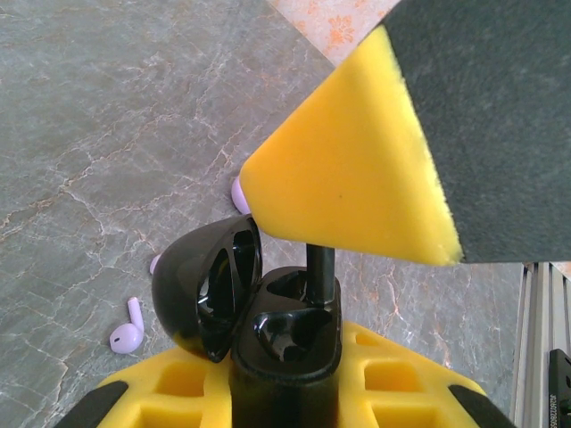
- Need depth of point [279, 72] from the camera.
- ~19.1 inches
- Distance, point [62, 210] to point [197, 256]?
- ~7.9 inches
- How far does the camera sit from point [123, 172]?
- ~10.3 inches
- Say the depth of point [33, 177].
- ~8.8 inches
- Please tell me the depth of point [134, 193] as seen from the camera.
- ~10.1 inches
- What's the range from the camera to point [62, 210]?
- ~8.7 inches
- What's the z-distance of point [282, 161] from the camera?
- ~2.4 inches
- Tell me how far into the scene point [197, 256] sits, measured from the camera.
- ~2.5 inches
